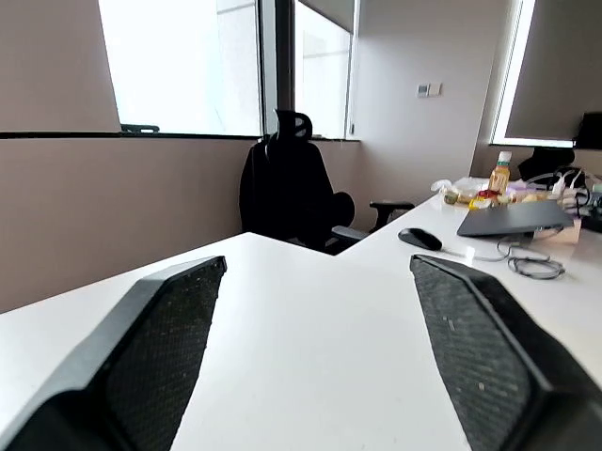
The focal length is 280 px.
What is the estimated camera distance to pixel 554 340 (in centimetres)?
5.3

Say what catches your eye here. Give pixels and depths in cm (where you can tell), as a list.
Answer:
- mouse [422, 238]: 64.6 cm
- laptop [513, 217]
- black office chair [293, 187]

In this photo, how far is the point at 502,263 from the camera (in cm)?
58.4

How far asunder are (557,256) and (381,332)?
528 mm

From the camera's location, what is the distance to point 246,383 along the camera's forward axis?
28.2 cm

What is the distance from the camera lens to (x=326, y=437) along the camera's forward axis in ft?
0.771

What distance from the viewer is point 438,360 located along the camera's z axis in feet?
0.263

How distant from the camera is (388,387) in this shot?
283mm

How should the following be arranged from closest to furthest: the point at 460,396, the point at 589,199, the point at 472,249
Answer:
the point at 460,396, the point at 472,249, the point at 589,199

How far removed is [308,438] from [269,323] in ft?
0.513

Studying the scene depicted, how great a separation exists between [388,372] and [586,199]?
1.211 metres

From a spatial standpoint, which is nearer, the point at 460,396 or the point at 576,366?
the point at 576,366

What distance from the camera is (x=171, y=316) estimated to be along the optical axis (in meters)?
0.068

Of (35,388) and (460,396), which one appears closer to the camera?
(460,396)

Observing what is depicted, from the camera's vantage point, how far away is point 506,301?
6.3 cm

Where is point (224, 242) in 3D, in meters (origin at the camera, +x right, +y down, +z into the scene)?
(-0.197, -0.003, 0.645)

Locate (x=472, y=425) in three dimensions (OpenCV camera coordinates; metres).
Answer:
(0.036, 0.041, 0.064)

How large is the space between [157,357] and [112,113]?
121.2 centimetres
